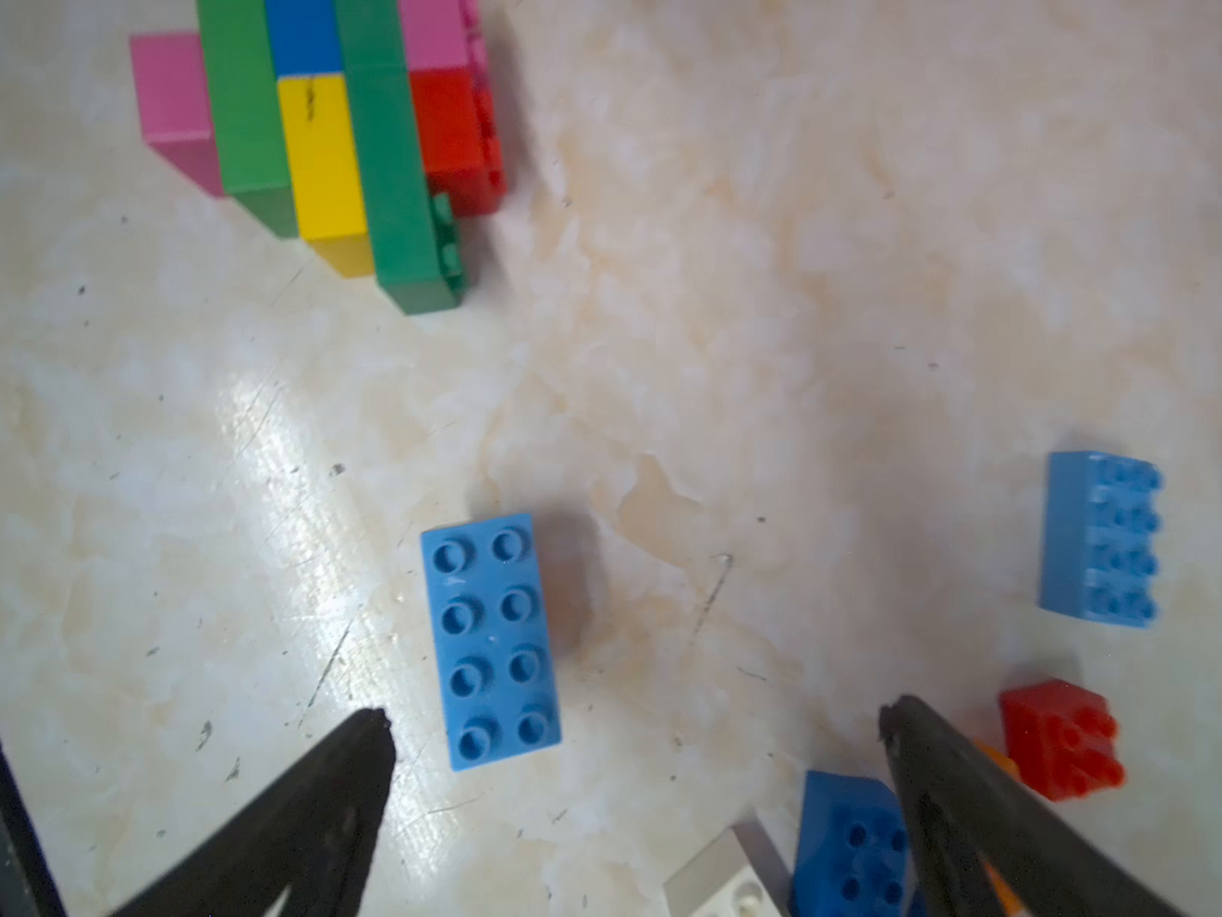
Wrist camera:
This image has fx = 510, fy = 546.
Question: I'm curious how wide the light blue brick near x=489, y=643 is.
Answer: 3.1 centimetres.

Question: Depth of the light blue brick near x=489, y=643 from the viewer?
Answer: 14.8 centimetres.

Question: how far away is the red brick near x=1061, y=737 from the camera in this shot
Answer: 19.6 centimetres.

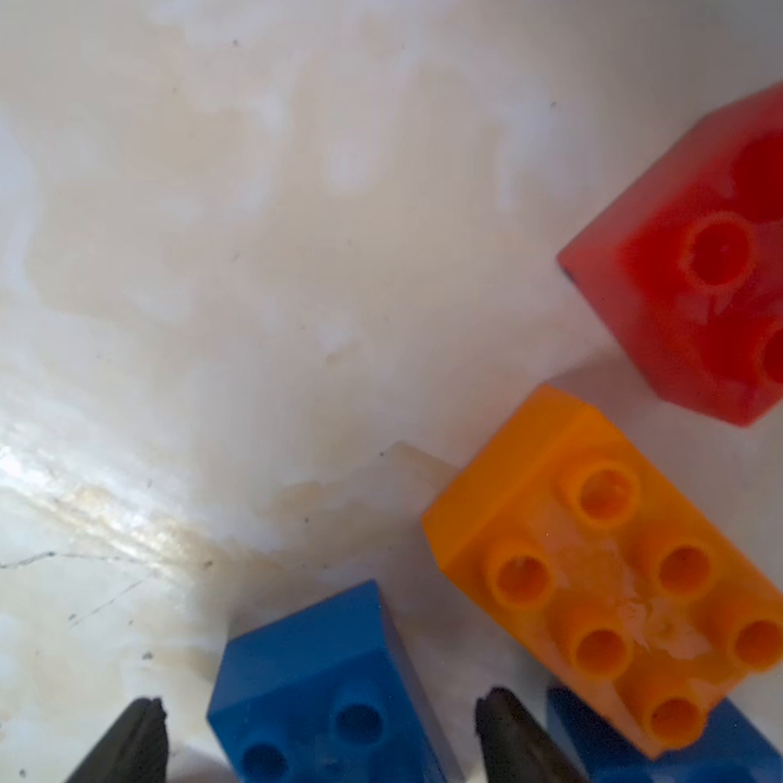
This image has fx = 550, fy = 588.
Question: I'm curious how wide the orange brick near x=617, y=571 is.
Answer: 3.2 centimetres.

Question: Depth of the dark blue brick near x=347, y=755 from the viewer?
Answer: 8.7 centimetres.

Question: how far away is the orange brick near x=617, y=571 from the camera in this shot
Answer: 8.2 centimetres.

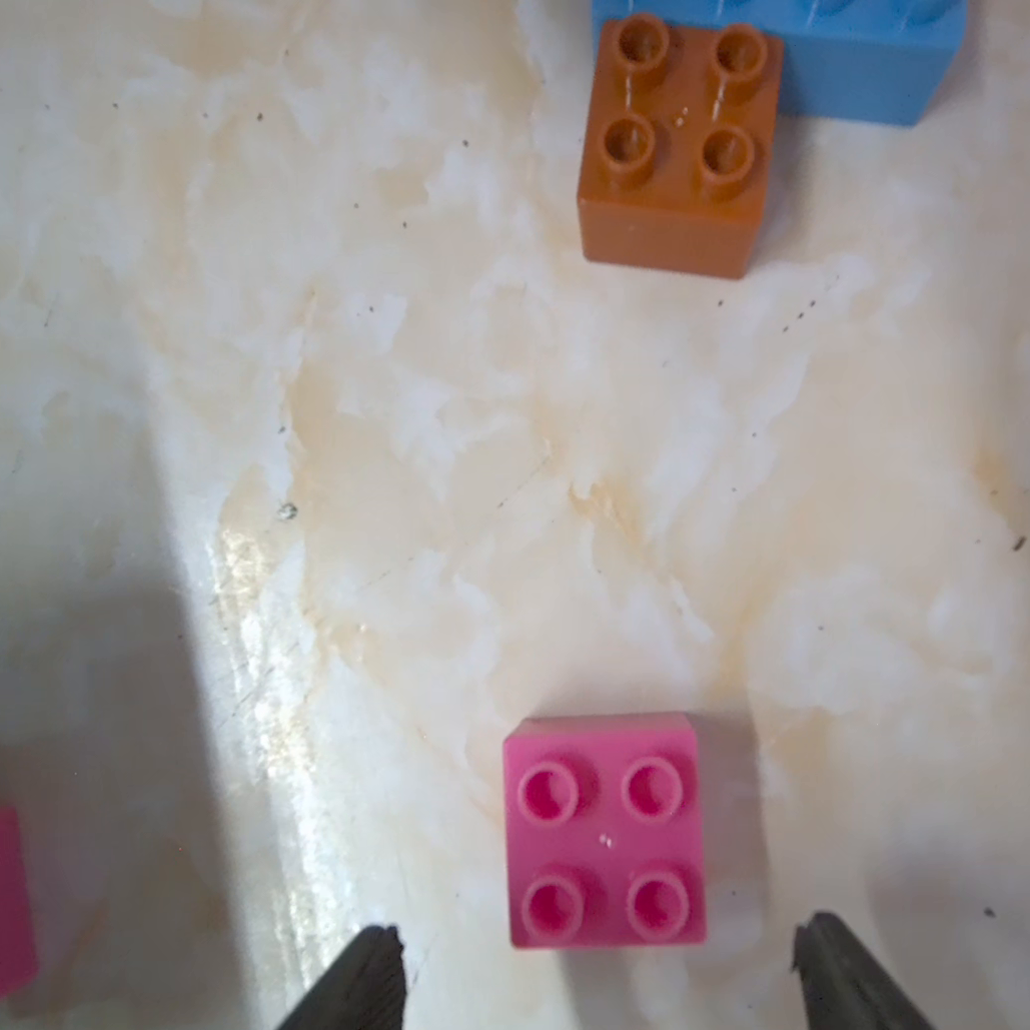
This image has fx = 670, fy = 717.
Question: I'm curious how wide the pink brick near x=605, y=833 is.
Answer: 3.2 centimetres.

Question: Depth of the pink brick near x=605, y=833 from the viewer?
Answer: 10.9 centimetres.

Question: how far away is the brown brick near x=682, y=147 from the camera in this shot
Answer: 11.6 centimetres.

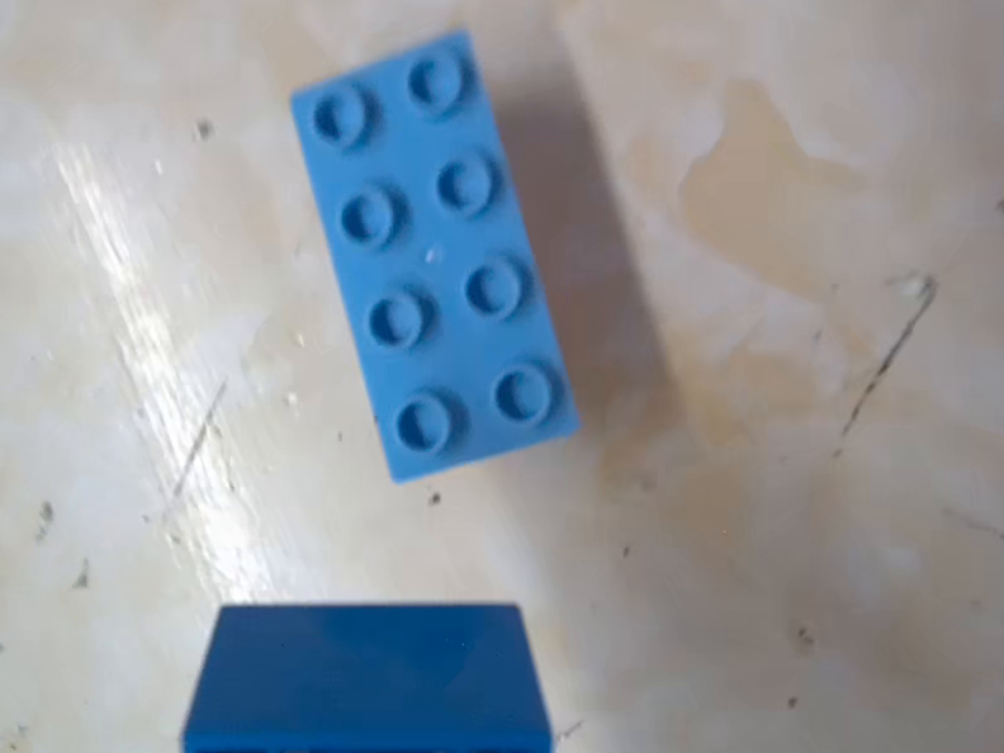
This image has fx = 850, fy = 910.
Question: I'm curious how wide the light blue eight-stud brick is.
Answer: 3.1 centimetres.

Question: Depth of the light blue eight-stud brick from the viewer?
Answer: 13.6 centimetres.

